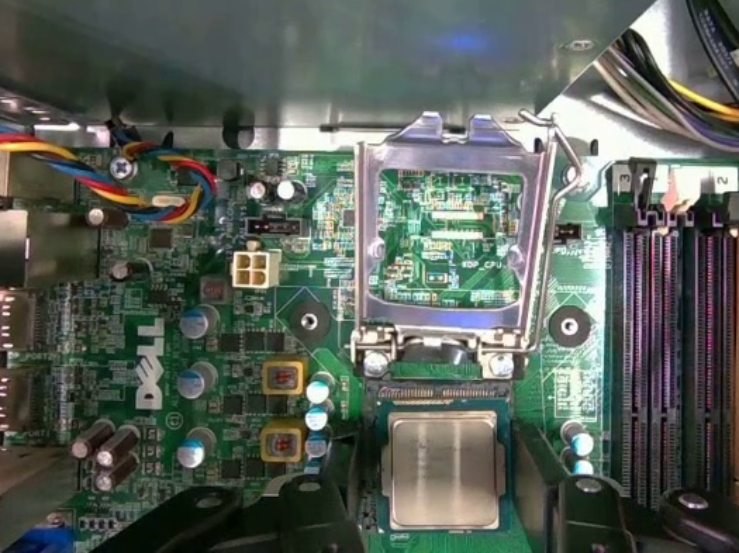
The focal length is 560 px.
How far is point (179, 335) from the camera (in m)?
0.163
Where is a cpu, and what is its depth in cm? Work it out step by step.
Pixel: (441, 470)
Edges: (383, 469), (504, 469)
Apparent span = 504 - 383 = 121 px
Real span ≈ 3.4 cm
Distance = focal length · real span / apparent span = 560 · 3.4 / 121 = 15.7 cm
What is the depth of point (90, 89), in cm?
13.1
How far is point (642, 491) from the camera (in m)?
0.157
